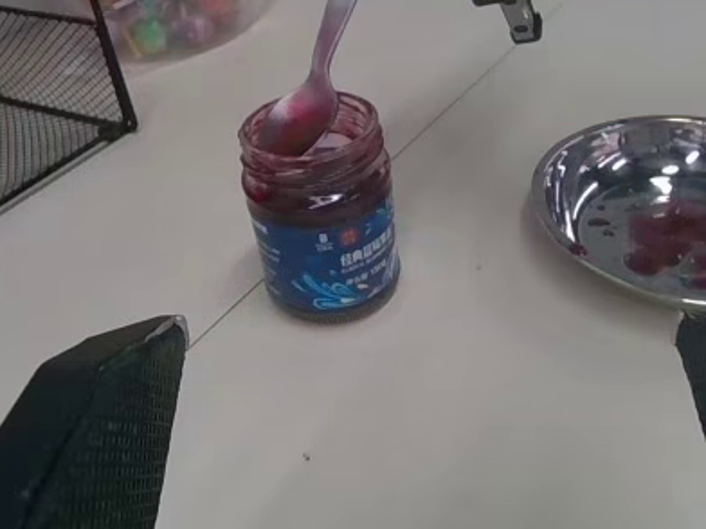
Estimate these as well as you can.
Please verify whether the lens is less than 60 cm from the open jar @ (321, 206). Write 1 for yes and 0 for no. 1
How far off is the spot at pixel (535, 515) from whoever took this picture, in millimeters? That's 217 mm.
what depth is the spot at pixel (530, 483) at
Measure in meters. Depth: 0.227 m.
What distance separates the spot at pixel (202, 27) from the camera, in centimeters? 52.5 cm, roughly.
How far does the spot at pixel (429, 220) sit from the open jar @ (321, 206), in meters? Looks like 0.101 m.
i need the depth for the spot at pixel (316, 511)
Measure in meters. 0.228 m.
